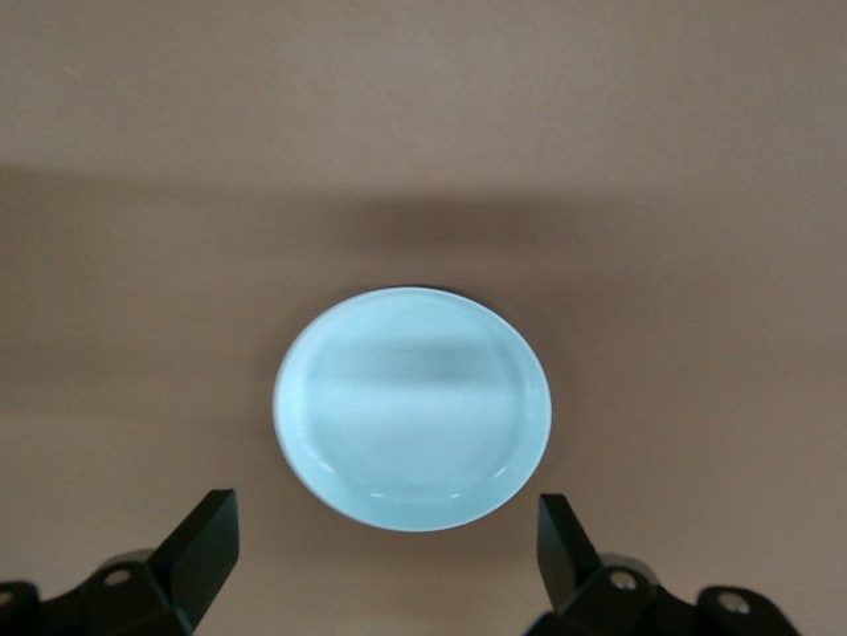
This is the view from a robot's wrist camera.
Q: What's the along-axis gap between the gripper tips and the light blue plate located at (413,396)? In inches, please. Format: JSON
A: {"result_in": 7.0}
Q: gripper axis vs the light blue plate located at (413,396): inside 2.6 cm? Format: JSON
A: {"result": true}
